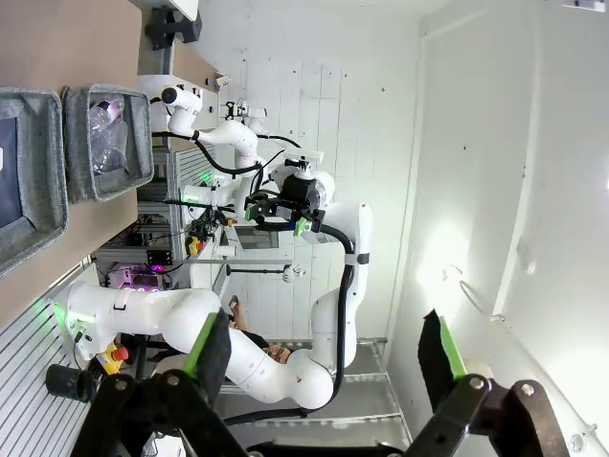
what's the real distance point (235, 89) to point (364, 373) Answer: roughly 3.41m
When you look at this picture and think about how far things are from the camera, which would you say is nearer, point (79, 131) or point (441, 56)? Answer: point (79, 131)
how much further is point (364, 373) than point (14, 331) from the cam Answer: roughly 3.33m
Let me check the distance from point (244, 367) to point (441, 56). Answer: roughly 3.14m
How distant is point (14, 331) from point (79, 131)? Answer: roughly 0.43m
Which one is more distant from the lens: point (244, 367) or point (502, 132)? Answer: point (502, 132)
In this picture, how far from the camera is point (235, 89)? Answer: roughly 3.10m
